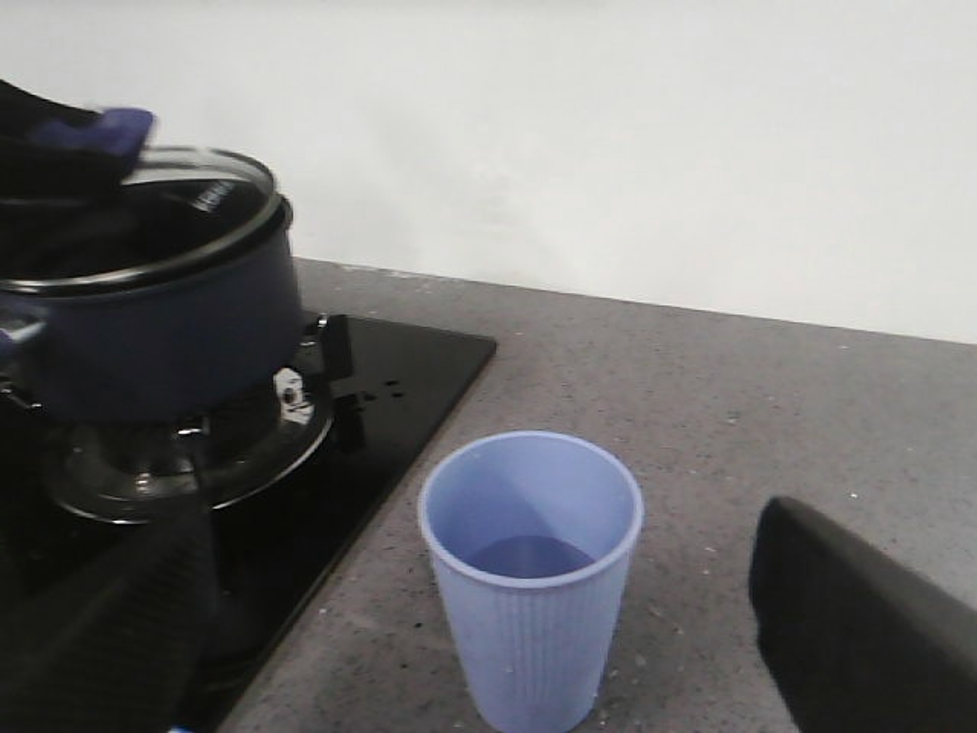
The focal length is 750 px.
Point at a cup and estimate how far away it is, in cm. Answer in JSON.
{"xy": [530, 515], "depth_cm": 32.4}
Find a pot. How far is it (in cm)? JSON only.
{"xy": [150, 304], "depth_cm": 36.4}
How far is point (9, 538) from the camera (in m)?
0.42
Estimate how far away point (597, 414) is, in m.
0.50
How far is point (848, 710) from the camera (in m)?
0.08
